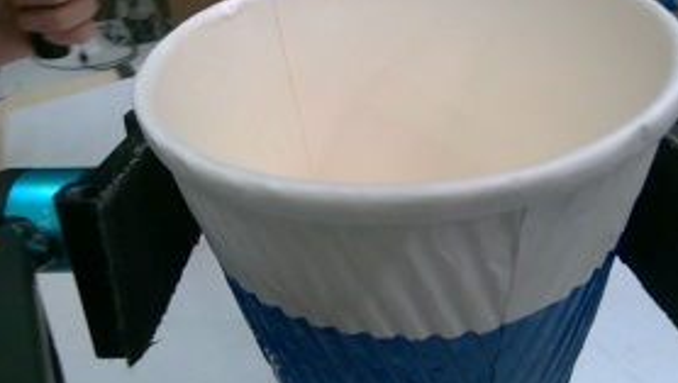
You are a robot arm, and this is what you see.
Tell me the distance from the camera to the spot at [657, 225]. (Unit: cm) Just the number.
8.2
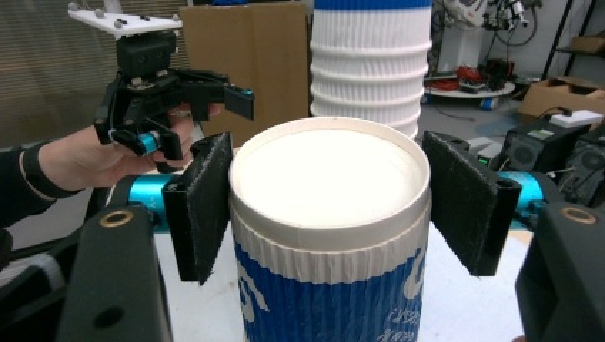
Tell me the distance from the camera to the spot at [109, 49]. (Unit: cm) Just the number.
205.8
